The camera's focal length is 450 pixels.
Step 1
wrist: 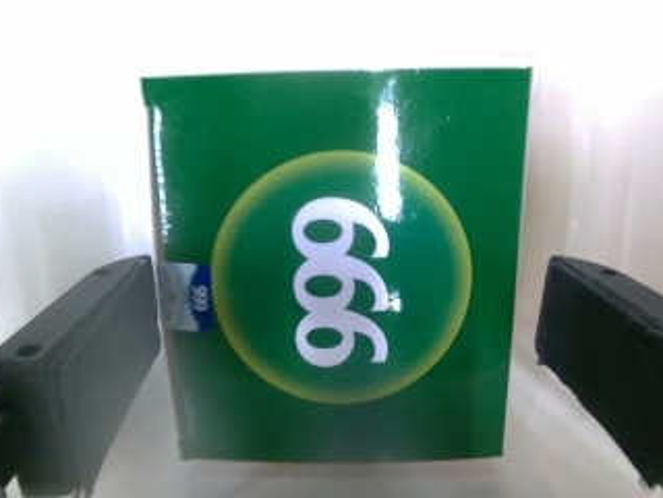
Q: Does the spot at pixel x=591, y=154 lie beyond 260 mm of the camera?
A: no
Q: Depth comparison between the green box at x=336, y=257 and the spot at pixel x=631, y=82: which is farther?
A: spot at pixel x=631, y=82
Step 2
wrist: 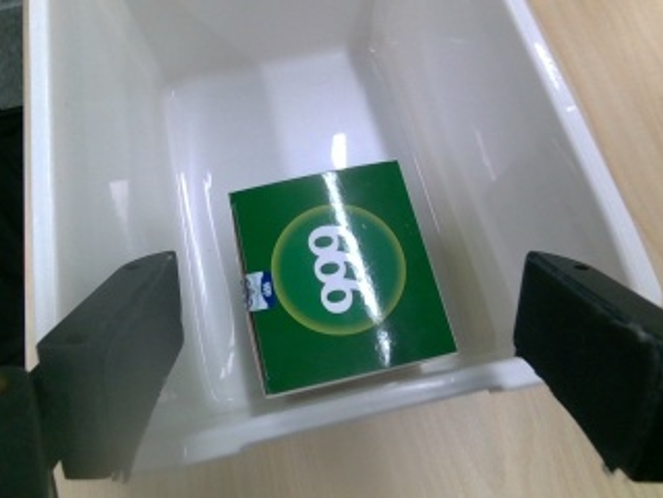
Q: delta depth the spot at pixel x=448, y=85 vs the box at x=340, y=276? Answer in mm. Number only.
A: 49
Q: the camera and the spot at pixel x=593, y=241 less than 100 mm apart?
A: no
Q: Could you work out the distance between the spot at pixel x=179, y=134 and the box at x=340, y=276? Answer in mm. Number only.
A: 173
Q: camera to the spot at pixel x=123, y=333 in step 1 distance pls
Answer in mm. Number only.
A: 78
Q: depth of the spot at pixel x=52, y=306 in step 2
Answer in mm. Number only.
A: 127
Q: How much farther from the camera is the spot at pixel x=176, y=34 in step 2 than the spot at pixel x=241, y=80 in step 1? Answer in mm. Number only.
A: 178
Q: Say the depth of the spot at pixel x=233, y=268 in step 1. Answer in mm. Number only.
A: 81
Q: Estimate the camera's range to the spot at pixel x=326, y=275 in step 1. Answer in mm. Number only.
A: 81
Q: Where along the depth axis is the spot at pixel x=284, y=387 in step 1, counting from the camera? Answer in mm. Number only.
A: 85
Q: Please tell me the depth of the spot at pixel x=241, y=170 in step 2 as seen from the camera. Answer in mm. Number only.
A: 282
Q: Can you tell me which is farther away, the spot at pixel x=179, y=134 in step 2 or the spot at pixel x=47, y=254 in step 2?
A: spot at pixel x=179, y=134 in step 2
